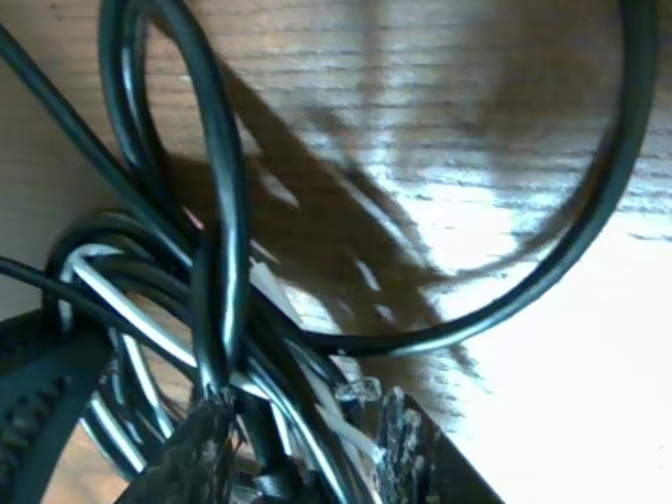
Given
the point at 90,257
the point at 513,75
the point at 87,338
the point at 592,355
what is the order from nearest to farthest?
the point at 513,75, the point at 592,355, the point at 90,257, the point at 87,338

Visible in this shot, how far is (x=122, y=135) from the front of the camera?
13.2 cm

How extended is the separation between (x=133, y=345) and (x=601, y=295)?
0.126 m

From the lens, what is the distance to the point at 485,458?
0.147 m

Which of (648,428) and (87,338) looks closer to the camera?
(648,428)

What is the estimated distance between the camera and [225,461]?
0.309 feet

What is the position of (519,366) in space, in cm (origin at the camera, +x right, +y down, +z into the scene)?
(3.8, 2.4, 13.1)

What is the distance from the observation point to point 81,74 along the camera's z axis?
139 millimetres

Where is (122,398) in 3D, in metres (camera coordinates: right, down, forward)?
(-0.066, 0.045, 0.183)

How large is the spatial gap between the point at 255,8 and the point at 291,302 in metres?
0.068

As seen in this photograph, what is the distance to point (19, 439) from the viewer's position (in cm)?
15.4

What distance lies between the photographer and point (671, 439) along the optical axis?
0.125 meters

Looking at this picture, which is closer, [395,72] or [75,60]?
[395,72]

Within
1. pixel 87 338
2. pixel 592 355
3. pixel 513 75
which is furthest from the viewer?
pixel 87 338

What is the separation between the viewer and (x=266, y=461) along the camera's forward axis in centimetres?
11.5

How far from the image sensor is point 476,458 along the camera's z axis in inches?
5.85

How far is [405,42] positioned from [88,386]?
0.130m

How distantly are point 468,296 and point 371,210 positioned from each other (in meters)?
0.027

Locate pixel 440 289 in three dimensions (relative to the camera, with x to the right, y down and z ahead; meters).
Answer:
(0.022, 0.008, 0.129)

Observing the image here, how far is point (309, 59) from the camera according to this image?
0.115 meters

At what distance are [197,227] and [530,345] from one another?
0.252 ft

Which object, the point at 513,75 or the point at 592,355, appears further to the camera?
the point at 592,355
